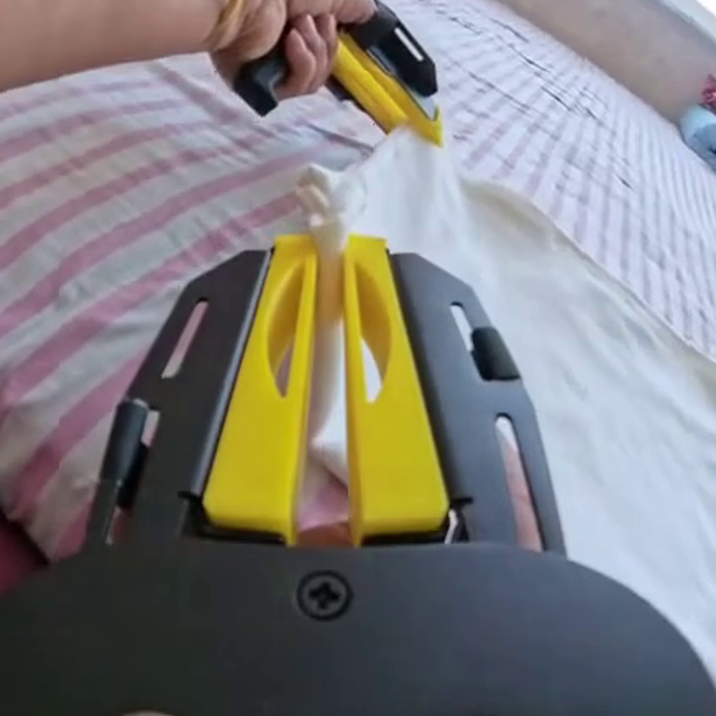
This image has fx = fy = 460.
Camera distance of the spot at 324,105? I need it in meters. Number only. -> 0.507
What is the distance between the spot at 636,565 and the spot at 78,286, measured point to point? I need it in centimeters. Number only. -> 43.3
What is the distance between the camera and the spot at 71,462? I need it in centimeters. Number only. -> 22.1
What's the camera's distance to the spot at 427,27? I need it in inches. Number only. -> 36.4
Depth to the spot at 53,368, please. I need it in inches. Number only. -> 9.1
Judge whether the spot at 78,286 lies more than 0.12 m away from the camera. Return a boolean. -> true
